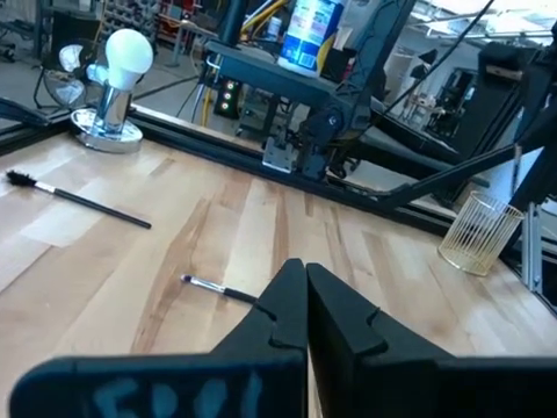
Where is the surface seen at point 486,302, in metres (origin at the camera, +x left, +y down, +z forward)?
(-0.268, 0.121, 0.483)

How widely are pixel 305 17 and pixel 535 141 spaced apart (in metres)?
0.60

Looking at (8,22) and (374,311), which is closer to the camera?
(374,311)

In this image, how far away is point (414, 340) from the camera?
64 mm

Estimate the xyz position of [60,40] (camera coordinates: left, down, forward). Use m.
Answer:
(1.908, -1.479, 3.255)

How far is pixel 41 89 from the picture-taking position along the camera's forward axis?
302.3cm

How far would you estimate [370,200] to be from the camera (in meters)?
0.64

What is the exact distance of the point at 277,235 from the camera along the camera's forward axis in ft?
1.51

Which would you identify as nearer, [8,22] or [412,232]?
[412,232]

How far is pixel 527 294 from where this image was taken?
0.55m

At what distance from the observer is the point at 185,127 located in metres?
0.67

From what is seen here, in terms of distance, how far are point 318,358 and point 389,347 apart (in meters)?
0.03

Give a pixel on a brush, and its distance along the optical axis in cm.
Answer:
(214, 288), 32.7 cm

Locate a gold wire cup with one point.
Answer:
[477, 232]

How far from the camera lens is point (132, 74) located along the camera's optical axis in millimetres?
494

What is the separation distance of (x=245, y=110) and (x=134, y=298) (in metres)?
3.42

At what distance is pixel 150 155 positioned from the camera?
1.793 feet

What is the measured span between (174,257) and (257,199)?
203 millimetres

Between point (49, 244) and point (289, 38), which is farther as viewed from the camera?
point (289, 38)
